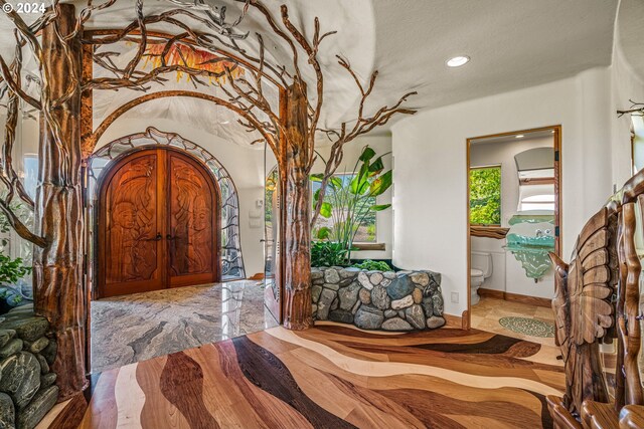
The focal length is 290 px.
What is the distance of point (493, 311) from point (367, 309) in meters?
1.75

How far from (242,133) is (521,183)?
4448 millimetres

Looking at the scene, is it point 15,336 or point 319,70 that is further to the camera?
point 319,70

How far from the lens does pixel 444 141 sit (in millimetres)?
3258

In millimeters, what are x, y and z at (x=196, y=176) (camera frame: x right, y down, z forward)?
(-2161, -660, 4926)

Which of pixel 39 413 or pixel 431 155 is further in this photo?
pixel 431 155

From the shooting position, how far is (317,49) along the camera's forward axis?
2342mm

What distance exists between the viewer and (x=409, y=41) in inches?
82.4

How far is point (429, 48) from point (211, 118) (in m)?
3.55

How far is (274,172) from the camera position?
4.57m

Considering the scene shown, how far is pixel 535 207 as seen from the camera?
398cm

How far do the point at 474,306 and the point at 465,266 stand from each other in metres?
1.13

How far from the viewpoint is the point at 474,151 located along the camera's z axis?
175 inches

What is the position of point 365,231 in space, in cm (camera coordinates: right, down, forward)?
(70, 27, 456)

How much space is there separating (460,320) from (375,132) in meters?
2.72

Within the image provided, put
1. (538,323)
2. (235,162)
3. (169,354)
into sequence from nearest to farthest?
1. (169,354)
2. (538,323)
3. (235,162)

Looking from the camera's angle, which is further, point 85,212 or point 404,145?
point 404,145

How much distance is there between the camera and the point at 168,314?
3445mm

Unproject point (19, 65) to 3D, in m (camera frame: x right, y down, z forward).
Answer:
(-1.96, -0.96, 1.85)

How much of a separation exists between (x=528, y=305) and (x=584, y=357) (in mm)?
3427

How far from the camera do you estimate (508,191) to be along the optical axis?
166 inches

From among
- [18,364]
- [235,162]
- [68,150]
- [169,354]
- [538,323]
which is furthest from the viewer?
[235,162]

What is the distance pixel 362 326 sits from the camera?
3.09m
